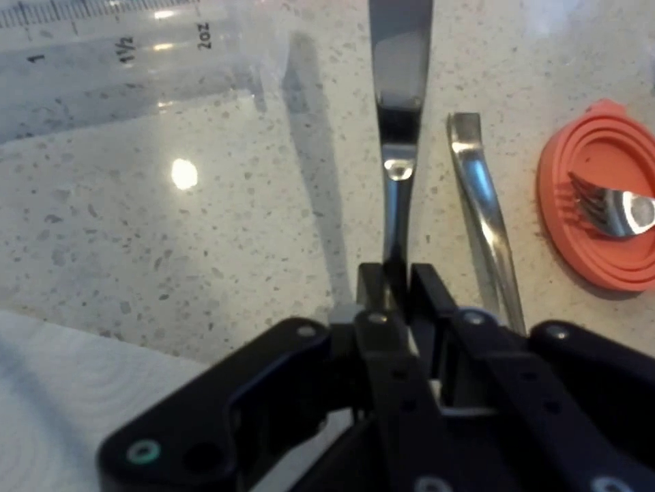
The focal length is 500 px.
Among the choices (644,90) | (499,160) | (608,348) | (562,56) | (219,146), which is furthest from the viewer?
(644,90)

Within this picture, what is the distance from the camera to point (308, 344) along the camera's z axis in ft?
0.377

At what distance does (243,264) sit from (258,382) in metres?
0.089

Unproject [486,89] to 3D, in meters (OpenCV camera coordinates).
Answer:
(0.077, -0.076, 0.248)

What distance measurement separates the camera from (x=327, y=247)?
0.200 meters

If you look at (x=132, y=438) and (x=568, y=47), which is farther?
(x=568, y=47)

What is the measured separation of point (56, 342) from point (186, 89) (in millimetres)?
102

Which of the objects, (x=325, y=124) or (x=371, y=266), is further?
(x=325, y=124)

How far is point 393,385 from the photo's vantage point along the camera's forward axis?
95mm

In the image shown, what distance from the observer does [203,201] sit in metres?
0.184

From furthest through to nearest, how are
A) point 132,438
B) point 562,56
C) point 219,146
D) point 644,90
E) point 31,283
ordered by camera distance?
1. point 644,90
2. point 562,56
3. point 219,146
4. point 31,283
5. point 132,438

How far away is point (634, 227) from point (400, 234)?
0.495ft

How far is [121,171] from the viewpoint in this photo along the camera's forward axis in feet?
0.571

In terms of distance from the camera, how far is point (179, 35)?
0.163m

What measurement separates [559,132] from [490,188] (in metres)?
0.055

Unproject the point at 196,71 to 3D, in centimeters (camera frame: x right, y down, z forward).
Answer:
(-5.1, -6.7, 19.1)

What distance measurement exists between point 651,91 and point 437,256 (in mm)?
182

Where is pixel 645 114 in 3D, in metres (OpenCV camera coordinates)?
(0.178, -0.074, 0.290)

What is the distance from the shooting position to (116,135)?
17.6 cm

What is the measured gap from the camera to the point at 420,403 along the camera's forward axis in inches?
3.57

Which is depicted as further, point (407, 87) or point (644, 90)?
point (644, 90)

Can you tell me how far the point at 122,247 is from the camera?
0.170 m

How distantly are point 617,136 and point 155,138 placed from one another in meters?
0.227
